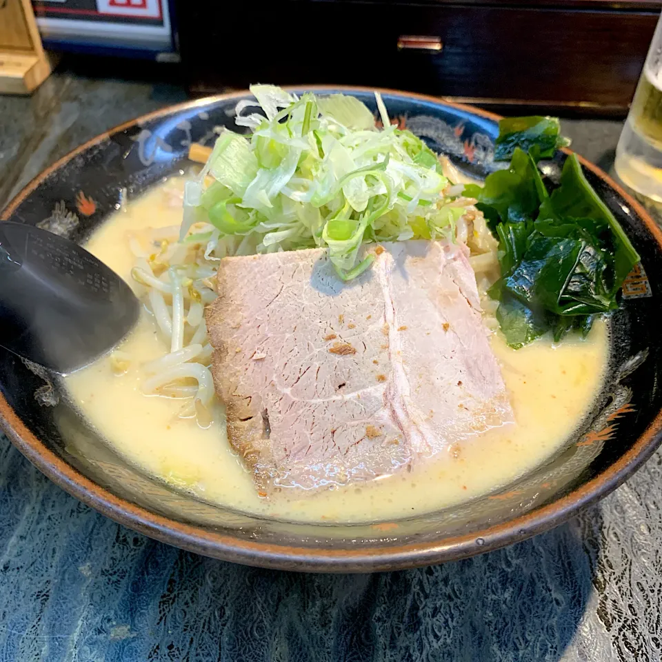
> What's the real length of the shredded green onion, longest dimension?
Options: 5.5 inches | 3.6 inches | 2.4 inches
3.6 inches
> Tell which is farther away: the bean sprout at (176, 312) or the creamy white broth.
Options: the creamy white broth | the bean sprout
the bean sprout
> How wide is the sliced chashu pork where the fingers would close on it?
Options: 5.3 inches | 3.7 inches
3.7 inches
> I want the one farther from the camera, the metal drawer handle or the shredded green onion.
Options: the metal drawer handle | the shredded green onion
the metal drawer handle
> Looking at the creamy white broth, how wide is it?
Options: 6.7 inches | 31.6 inches | 14.6 inches | 3.1 inches
6.7 inches
> distance the sliced chashu pork at (351, 363) and the metal drawer handle at (419, 43)
Options: 9.0 inches | 5.0 inches | 16.0 inches
9.0 inches
